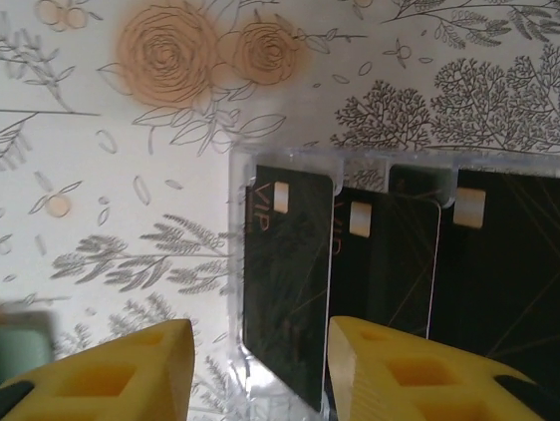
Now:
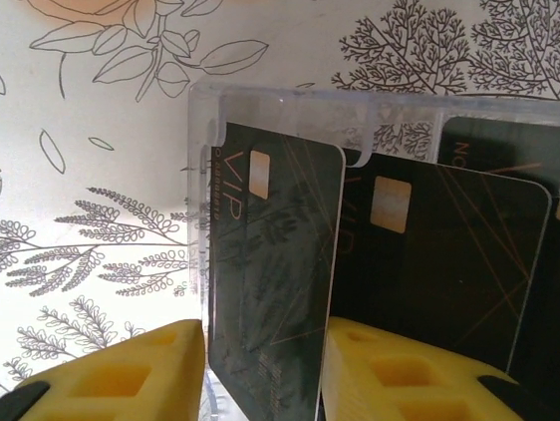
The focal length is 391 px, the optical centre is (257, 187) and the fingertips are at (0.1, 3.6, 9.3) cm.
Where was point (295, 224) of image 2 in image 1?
[302, 236]
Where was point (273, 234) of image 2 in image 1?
[288, 243]
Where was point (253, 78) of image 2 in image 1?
[275, 139]
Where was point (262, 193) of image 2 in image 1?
[283, 209]
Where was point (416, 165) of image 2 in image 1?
[372, 193]
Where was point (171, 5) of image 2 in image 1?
[222, 94]
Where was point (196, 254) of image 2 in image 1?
[235, 264]
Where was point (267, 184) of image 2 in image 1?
[287, 202]
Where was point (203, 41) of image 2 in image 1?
[242, 116]
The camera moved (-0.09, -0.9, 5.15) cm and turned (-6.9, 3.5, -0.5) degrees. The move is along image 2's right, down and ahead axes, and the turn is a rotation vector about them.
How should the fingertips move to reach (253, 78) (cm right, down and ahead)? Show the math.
In image 1: (275, 139)
Lens distortion: small
Corrected for the turn = (275, 139) rotated by (6.9, -3.5, 0.5) degrees = (252, 90)
Shift in y = 90 - 78 = 12 px
Pixels from centre = 90 - 187 = -97 px
Depth = (focal length × move down - pixels from centre × move ahead) / shift = (391 × (-0.9) - (-97) × 5.15) / 12 = (-351.9 - (-499.55)) / 12 = 147.65 / 12 = 12.3 cm
Right of the camera = (x - centre x) × depth / focal length = (253 - 257) × 12.3 / 391 = -0.1 cm
Down from the camera = (y - centre y) × depth / focal length = (78 - 187) × 12.3 / 391 = -3.4 cm
Offset = (right, down, depth) - fingertips = (-0.1, -3.4, 12.3) - (0.1, 3.6, 9.3) = (-0.2, -7.0, 3.0) cm
Would the fingertips close on that exact spot? no
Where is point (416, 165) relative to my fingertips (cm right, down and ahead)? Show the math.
In image 1: (372, 193)
Lens distortion: small
Corrected for the turn = (372, 193) rotated by (6.9, -3.5, 0.5) degrees = (347, 147)
Shift in x = 347 - 416 = -69 px
Pixels from centre = 347 - 257 = 90 px
Depth = (focal length × move right - pixels from centre × move ahead) / shift = (391 × (-0.09) - 90 × 5.15) / (-69) = (-35.19 - 463.5) / (-69) = -498.69 / (-69) = 7.2 cm
Right of the camera = (x - centre x) × depth / focal length = (416 - 257) × 7.2 / 391 = 2.9 cm
Down from the camera = (y - centre y) × depth / focal length = (165 - 187) × 7.2 / 391 = -0.4 cm
Offset = (right, down, depth) - fingertips = (2.9, -0.4, 7.2) - (0.1, 3.6, 9.3) = (2.8, -4.0, -2.1) cm
Would the fingertips close on that exact spot? no
